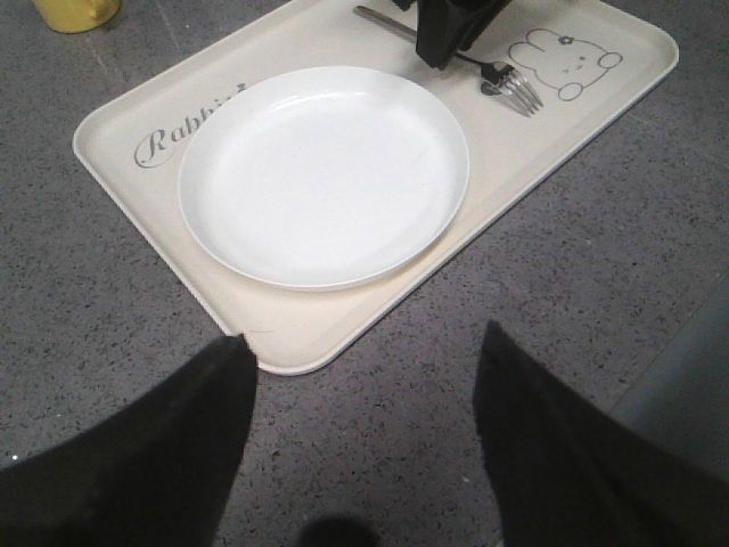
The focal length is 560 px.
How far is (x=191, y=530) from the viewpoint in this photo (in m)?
0.09

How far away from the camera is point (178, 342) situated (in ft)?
1.03

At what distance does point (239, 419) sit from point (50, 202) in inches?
13.20

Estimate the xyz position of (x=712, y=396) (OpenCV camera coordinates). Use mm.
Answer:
(170, 72, 276)

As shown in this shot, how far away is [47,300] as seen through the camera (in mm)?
335

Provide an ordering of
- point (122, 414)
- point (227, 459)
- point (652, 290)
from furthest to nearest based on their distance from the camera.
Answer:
point (652, 290), point (227, 459), point (122, 414)

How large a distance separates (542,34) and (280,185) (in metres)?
0.24

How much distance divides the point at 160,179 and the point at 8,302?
11.7cm

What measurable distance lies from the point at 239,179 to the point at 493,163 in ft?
0.56

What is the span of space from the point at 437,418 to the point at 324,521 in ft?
0.23

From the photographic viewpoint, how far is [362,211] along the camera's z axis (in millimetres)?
351

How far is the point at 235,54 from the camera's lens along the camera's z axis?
0.45 meters

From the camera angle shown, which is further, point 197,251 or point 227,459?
point 197,251

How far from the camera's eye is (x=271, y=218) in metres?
0.35

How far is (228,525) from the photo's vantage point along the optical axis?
258mm

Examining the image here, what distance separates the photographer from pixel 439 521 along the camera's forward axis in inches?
9.98

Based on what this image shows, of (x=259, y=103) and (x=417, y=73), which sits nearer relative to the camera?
(x=259, y=103)

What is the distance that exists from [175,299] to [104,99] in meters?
0.20

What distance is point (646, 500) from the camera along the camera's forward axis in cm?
6.6

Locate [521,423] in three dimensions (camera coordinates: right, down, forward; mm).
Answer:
(27, 30, 97)

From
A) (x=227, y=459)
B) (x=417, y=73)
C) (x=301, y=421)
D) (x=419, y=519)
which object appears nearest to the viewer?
(x=227, y=459)

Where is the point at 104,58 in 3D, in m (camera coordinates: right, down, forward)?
(-0.216, -0.156, 0.465)

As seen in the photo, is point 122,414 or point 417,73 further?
point 417,73
